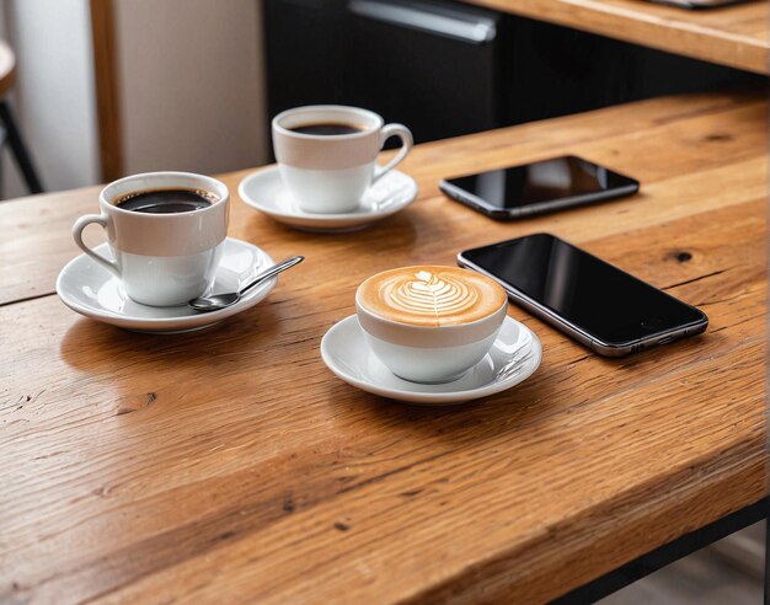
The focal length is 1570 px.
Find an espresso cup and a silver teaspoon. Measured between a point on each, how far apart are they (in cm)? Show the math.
Espresso cup: pixel (161, 237), depth ≈ 96.2 cm
Silver teaspoon: pixel (236, 295), depth ≈ 99.6 cm
Gap in the image plane ≈ 5.5 cm
Depth gap = 99.6 - 96.2 = 3.4 cm
Straight-line distance = sqrt(gap in the image plane^2 + depth gap^2) = sqrt(5.5^2 + 3.4^2) = 6.5 cm
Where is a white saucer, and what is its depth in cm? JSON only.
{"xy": [469, 386], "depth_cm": 90.5}
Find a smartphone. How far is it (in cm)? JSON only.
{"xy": [586, 295], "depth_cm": 100.8}
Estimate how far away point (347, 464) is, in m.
0.848
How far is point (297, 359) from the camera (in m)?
0.952
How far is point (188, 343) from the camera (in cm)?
97.1
